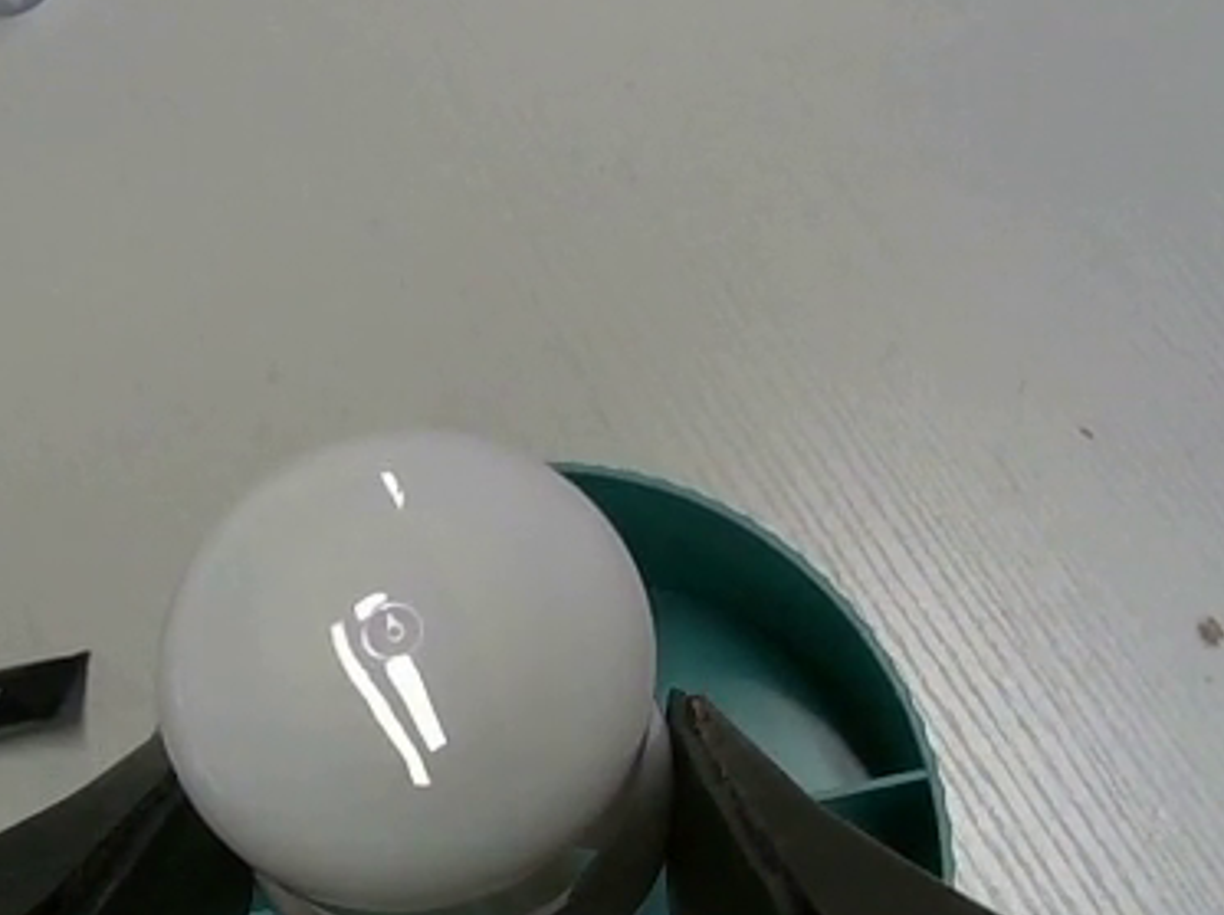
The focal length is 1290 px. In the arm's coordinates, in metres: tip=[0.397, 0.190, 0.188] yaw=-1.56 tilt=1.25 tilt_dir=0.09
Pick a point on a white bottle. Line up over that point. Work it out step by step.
White bottle: at (411, 726)
Spot straight below the gripper: (465, 726)
Offset right in the picture ≈ 0.010 m, after correcting for the viewing angle (in raw pixels, the point is left of the landing spot)
Offset up in the picture ≈ -0.013 m
Picture right, in the arm's axes = (cos(yaw), sin(yaw)) = (cos(-1.56), sin(-1.56)) = (0.011, -1.000)
Picture up, in the arm's axes = (-sin(yaw), cos(yaw)) = (1.000, 0.011)
Move = offset right · picture right + offset up · picture up = 0.010 · (0.011, -1.000) + (-0.013) · (1.000, 0.011) = (-0.013, -0.010) m
Goal = tip + move = (0.397, 0.190) + (-0.013, -0.010) = (0.384, 0.180) m
Distance to move = √((-0.013)² + (-0.010)²) = 0.016 m
Lined up to begin with (within 0.02 m)? 0.016 < 0.02, so yes
